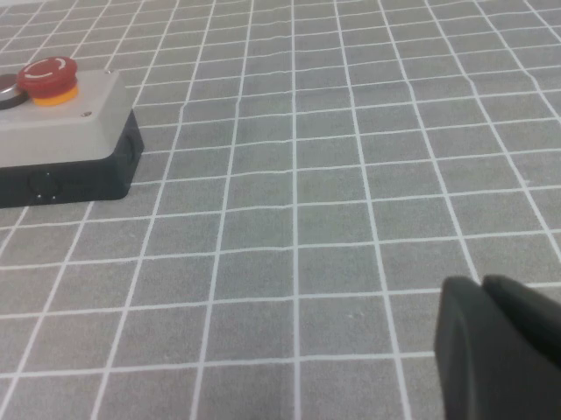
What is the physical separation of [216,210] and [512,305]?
0.274 metres

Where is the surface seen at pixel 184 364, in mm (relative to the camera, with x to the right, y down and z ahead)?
(-45, 75, 267)

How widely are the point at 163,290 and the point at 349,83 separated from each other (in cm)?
25.6

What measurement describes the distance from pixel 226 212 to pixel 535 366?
0.295m

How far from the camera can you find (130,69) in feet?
1.753

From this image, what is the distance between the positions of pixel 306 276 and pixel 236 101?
21.6 cm

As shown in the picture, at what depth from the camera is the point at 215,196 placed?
0.365m

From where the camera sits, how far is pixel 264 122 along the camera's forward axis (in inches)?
16.89

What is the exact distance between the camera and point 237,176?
37.9 centimetres

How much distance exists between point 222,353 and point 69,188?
177 mm

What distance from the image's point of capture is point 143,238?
1.121 feet

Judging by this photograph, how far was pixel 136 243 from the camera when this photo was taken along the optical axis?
1.110 feet

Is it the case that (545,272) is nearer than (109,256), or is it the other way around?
(545,272)

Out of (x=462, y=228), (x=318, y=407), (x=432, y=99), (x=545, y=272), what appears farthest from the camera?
(x=432, y=99)

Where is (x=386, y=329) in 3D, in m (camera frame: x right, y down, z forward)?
(0.057, 0.057, 0.268)

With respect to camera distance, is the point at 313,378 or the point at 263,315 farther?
the point at 263,315

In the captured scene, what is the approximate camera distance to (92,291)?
12.27 inches

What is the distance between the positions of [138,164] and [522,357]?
36.7 centimetres

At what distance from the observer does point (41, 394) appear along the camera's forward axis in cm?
26.4

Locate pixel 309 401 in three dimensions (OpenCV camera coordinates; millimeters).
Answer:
(17, 85, 244)

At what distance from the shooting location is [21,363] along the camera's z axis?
10.99 inches

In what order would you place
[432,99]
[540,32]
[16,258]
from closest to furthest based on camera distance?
[16,258] → [432,99] → [540,32]
